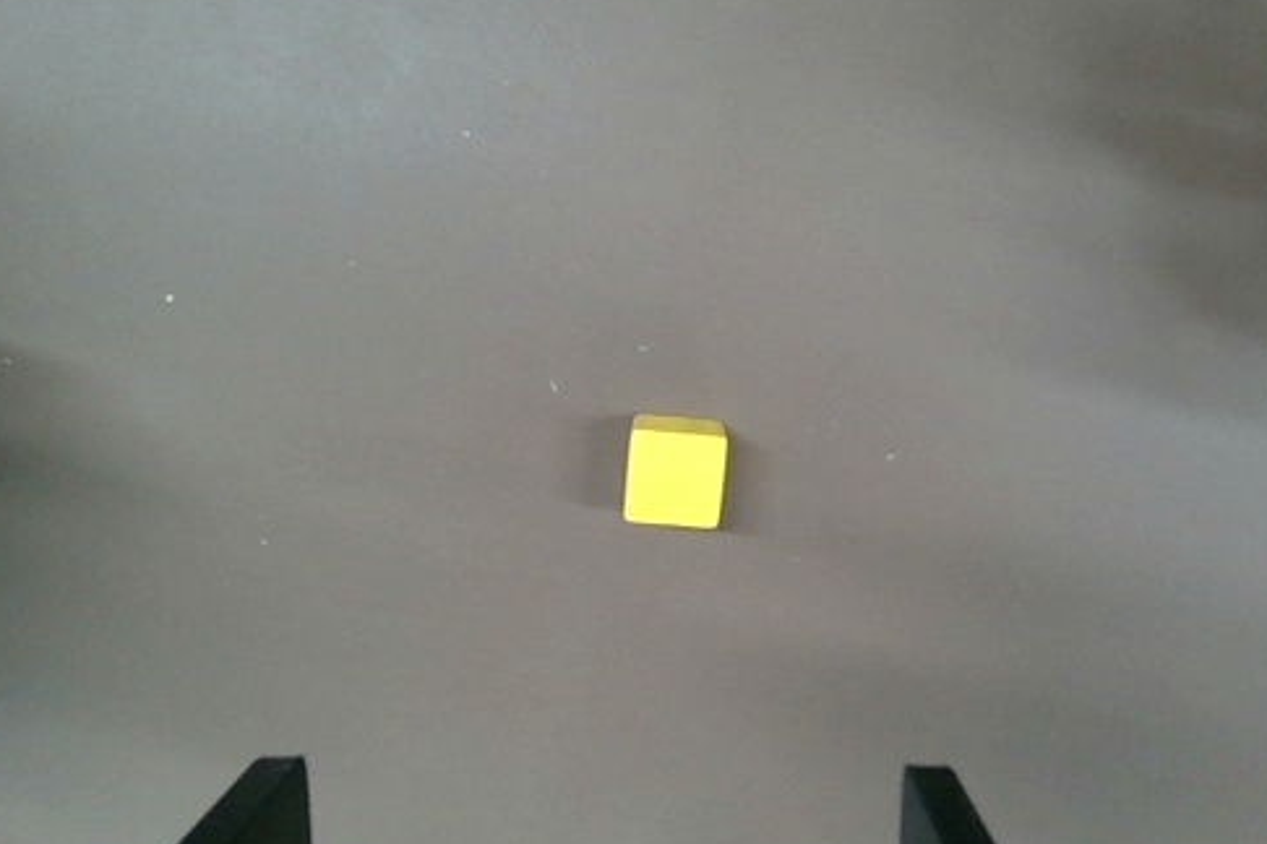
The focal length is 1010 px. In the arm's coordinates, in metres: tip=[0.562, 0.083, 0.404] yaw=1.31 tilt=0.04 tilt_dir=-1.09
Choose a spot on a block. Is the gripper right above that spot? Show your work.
Block: pixel (676, 475)
Where the gripper would land: (673, 441)
Offset right in the image: about 0.001 m
Offset up in the image: about -0.018 m
Image right, in the arm's axes = (cos(yaw), sin(yaw)) = (cos(1.31), sin(1.31)) = (0.258, 0.966)
Image up, in the arm's axes = (-sin(yaw), cos(yaw)) = (-0.966, 0.258)
Move = offset right * image right + offset up * image up = 0.001 * (0.258, 0.966) + (-0.018) * (-0.966, 0.258) = (0.018, -0.004) m
New position = tip + move = (0.562, 0.083) + (0.018, -0.004) = (0.580, 0.079) m
Length of the move = sqrt(0.018^2 + (-0.004)^2) = 0.018 m
Lined up (within 0.02 m)? 0.018 < 0.02, so yes
